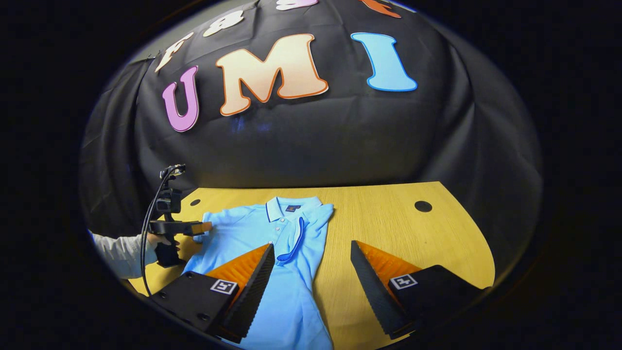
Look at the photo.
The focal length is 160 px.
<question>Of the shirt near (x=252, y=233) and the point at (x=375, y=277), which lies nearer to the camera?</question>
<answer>The point at (x=375, y=277)</answer>
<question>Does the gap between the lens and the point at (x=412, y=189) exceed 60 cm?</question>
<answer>No</answer>
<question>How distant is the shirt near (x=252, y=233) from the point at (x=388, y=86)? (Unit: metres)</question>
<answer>0.600 m</answer>
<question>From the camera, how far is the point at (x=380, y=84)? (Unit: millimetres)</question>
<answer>347 mm</answer>
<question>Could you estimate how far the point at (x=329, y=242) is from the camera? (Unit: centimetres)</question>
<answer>30.4 cm</answer>
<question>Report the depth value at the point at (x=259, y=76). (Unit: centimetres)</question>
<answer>35.2 cm</answer>
